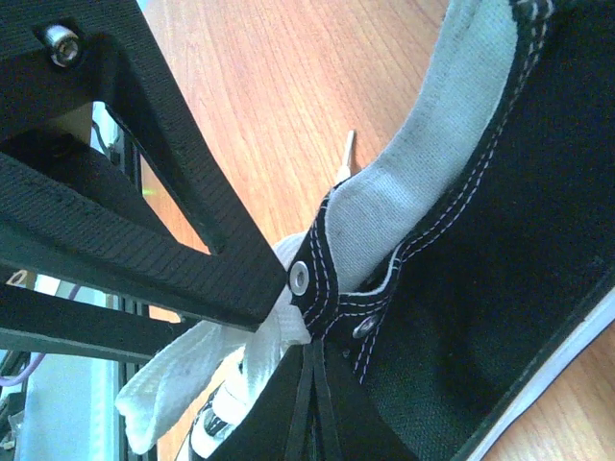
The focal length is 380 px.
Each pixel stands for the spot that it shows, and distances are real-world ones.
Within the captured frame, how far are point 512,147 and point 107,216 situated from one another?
0.09 metres

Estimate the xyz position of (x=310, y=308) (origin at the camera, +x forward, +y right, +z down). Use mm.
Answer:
(104, 1, 22)

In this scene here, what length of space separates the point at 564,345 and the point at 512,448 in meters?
0.04

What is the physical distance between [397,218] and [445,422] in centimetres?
5.8

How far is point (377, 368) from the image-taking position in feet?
0.40

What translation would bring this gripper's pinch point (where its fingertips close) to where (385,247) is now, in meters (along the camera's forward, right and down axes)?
(0.016, 0.022, -0.029)

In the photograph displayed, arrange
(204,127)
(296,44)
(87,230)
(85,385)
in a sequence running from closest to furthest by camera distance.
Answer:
(87,230), (296,44), (204,127), (85,385)

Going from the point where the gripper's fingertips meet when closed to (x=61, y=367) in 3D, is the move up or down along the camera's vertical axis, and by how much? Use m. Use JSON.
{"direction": "down", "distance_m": 0.151}

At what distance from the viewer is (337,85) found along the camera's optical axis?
196 millimetres

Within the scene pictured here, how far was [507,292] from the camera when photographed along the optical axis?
3.68 inches

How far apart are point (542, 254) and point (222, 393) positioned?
0.11m

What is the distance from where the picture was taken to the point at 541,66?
7.5 centimetres

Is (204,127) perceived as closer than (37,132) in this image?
No

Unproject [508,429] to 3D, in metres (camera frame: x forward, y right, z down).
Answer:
(0.112, 0.060, 0.060)

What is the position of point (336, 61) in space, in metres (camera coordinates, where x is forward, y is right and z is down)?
(0.200, 0.015, -0.090)

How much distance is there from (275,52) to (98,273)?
22.3 centimetres

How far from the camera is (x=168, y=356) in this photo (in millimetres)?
93

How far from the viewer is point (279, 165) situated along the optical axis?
0.22m

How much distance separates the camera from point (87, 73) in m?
0.08

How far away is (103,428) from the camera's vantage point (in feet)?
1.15

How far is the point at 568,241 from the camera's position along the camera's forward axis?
0.08 meters

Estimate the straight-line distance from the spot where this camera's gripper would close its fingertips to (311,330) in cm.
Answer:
1.0

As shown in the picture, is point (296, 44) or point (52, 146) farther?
point (296, 44)

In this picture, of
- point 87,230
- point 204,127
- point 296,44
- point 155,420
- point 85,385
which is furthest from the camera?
point 85,385

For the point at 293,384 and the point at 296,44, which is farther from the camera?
the point at 296,44

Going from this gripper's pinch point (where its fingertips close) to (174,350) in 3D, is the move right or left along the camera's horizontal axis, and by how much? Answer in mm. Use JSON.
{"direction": "left", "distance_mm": 35}

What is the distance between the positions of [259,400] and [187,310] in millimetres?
22
